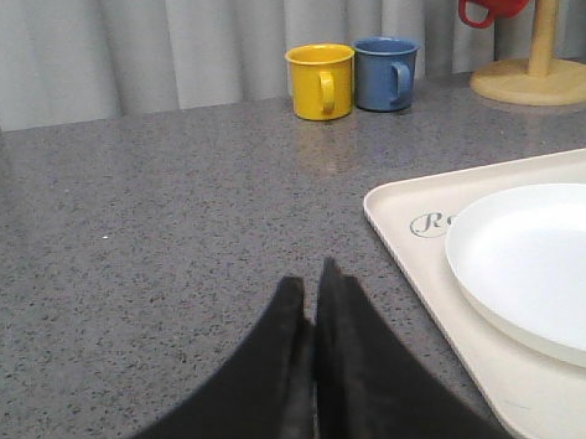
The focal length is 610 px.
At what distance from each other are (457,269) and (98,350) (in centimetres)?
22.0

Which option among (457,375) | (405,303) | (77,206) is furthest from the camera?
(77,206)

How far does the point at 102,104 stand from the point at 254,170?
24.7cm

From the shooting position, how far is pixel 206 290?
0.406m

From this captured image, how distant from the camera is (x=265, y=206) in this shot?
1.645ft

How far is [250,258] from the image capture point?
0.435m

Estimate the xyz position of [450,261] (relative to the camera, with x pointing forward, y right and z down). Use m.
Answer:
(0.376, 0.098, 0.026)

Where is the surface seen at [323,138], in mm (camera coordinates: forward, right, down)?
(620, 32, -84)

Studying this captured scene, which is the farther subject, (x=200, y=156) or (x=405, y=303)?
(x=200, y=156)

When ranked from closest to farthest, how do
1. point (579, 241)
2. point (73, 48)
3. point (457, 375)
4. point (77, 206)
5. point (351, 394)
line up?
point (351, 394) → point (457, 375) → point (579, 241) → point (77, 206) → point (73, 48)

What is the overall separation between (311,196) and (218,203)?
7.8 cm

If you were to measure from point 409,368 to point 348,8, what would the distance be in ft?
2.270

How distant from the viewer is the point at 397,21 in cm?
71.6

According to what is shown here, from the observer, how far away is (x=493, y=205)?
439 millimetres

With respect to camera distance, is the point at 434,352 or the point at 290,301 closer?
the point at 290,301

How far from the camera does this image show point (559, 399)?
30.1 centimetres

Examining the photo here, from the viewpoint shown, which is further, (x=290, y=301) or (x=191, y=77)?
(x=191, y=77)

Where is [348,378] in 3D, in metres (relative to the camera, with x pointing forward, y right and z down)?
(0.083, 0.008, 0.021)

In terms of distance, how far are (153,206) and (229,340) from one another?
193 millimetres

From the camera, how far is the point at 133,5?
67.1 centimetres

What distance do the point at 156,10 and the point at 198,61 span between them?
7.1 centimetres

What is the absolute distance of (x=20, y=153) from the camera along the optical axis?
0.644 metres

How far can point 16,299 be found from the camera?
0.418 m
